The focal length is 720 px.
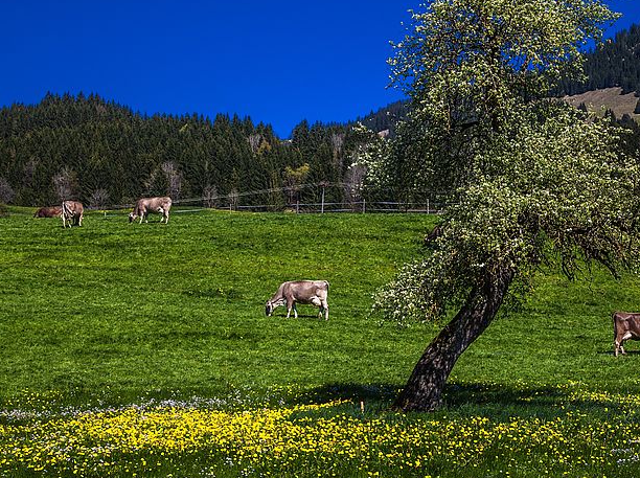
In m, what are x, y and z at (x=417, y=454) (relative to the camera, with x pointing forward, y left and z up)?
(14.83, -2.00, -4.39)

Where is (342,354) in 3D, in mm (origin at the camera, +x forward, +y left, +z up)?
(36412, -1144, -5754)

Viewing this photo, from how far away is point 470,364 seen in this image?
112 feet

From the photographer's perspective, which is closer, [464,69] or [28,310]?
[464,69]

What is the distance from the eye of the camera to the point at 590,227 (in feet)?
65.0

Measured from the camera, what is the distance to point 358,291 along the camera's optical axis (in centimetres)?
5326

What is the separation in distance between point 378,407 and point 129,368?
48.2ft

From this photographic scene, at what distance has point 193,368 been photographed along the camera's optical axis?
32.6 meters

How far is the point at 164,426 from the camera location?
1888 cm

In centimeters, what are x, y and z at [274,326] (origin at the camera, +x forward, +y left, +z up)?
(4219, 261, -507)

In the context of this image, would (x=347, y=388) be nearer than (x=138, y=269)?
Yes

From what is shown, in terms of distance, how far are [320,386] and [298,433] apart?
11.3 meters

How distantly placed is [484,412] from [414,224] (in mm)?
48673

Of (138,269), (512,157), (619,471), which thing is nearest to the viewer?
(619,471)

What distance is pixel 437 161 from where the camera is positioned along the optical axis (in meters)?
22.9

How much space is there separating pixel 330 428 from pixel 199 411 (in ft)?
19.1

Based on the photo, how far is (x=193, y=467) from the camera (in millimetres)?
14090

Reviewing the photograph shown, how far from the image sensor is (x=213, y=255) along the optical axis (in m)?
60.4

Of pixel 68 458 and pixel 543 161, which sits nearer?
pixel 68 458

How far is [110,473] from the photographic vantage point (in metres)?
13.7

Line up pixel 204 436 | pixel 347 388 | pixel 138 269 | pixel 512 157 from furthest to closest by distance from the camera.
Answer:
pixel 138 269, pixel 347 388, pixel 512 157, pixel 204 436

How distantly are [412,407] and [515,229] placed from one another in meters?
6.02

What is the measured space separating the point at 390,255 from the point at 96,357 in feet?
102
